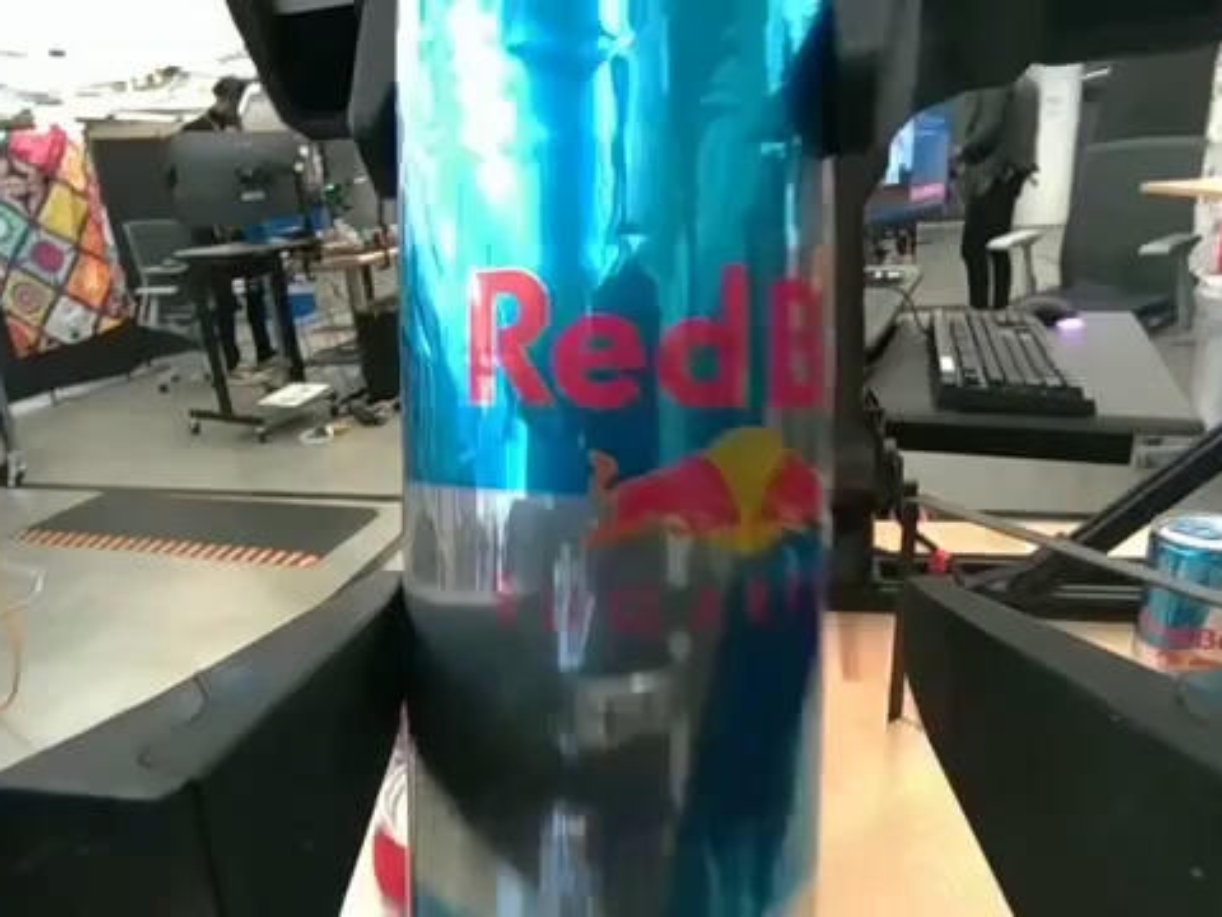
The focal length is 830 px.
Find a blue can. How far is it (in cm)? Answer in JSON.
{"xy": [619, 317], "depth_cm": 8.3}
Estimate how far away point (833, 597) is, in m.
0.667
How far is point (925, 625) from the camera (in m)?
0.099
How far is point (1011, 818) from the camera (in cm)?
8.3
